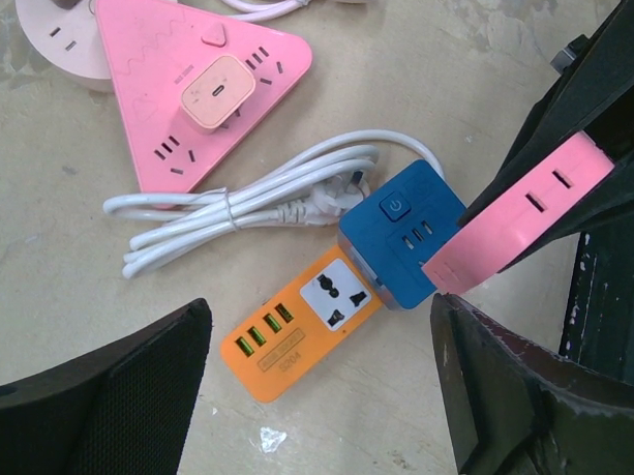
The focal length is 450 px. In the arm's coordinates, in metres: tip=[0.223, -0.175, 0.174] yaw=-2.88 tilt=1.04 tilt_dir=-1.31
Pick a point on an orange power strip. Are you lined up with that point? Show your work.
Orange power strip: pixel (327, 301)
Where the gripper would land if lowered straight down: (336, 310)
Offset right in the image: about -0.005 m
Offset up in the image: about 0.004 m
Image right, in the arm's axes = (cos(yaw), sin(yaw)) = (cos(-2.88), sin(-2.88)) = (-0.966, -0.259)
Image up, in the arm's axes = (-sin(yaw), cos(yaw)) = (0.259, -0.966)
Move = offset right * image right + offset up * image up = -0.005 * (-0.966, -0.259) + 0.004 * (0.259, -0.966) = (0.006, -0.003) m
Target = tip + move = (0.223, -0.175) + (0.006, -0.003) = (0.229, -0.178) m
Length of the move = sqrt(0.006^2 + (-0.003)^2) = 0.007 m
Lined up (within 0.02 m)? 0.007 < 0.02, so yes
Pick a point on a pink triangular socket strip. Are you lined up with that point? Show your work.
Pink triangular socket strip: pixel (162, 37)
Where the gripper would land if lowered straight down: (336, 310)
Offset right in the image: about -0.108 m
Offset up in the image: about 0.164 m
Image right, in the arm's axes = (cos(yaw), sin(yaw)) = (cos(-2.88), sin(-2.88)) = (-0.966, -0.259)
Image up, in the arm's axes = (-sin(yaw), cos(yaw)) = (0.259, -0.966)
Move = offset right * image right + offset up * image up = -0.108 * (-0.966, -0.259) + 0.164 * (0.259, -0.966) = (0.147, -0.130) m
Target = tip + move = (0.223, -0.175) + (0.147, -0.130) = (0.370, -0.305) m
Length of the move = sqrt(0.147^2 + (-0.130)^2) = 0.196 m
Lined up (within 0.02 m)? 0.196 >= 0.02, so no
